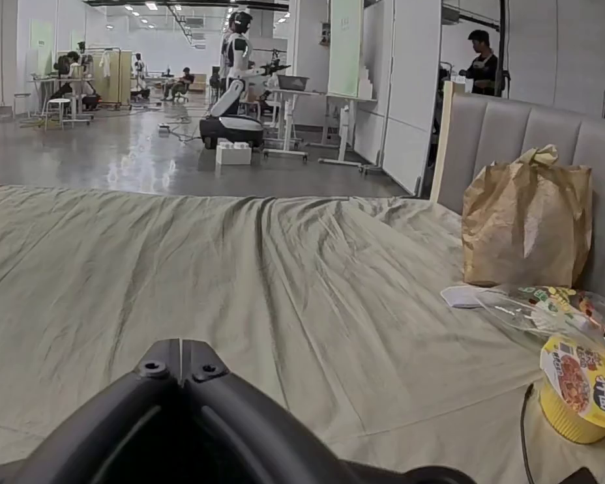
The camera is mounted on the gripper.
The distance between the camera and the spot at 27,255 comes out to 533 mm.
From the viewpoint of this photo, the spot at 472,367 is 490 mm away.
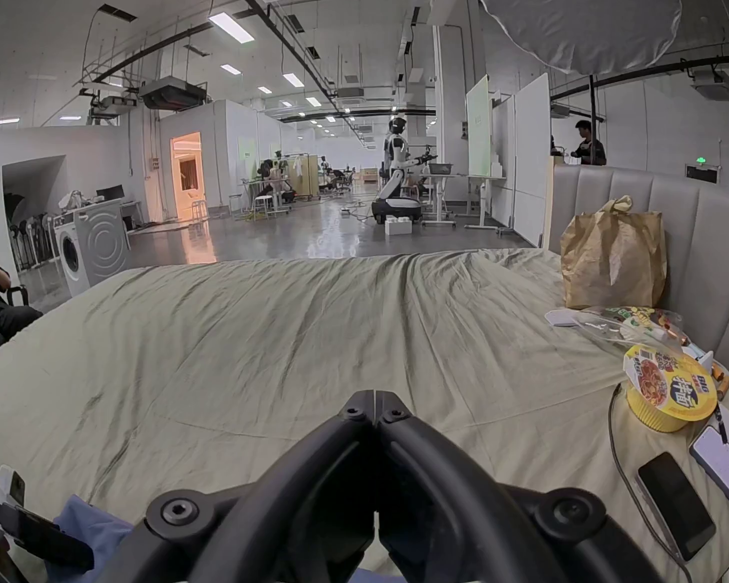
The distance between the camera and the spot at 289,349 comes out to 517 mm.
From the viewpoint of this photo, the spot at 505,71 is 4847 mm away.
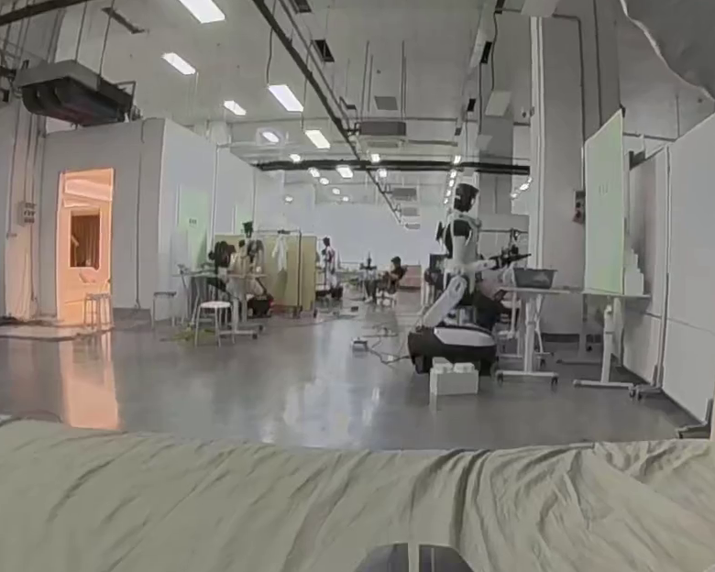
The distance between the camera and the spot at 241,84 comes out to 7715 mm.
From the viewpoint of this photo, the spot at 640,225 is 3702 mm away.
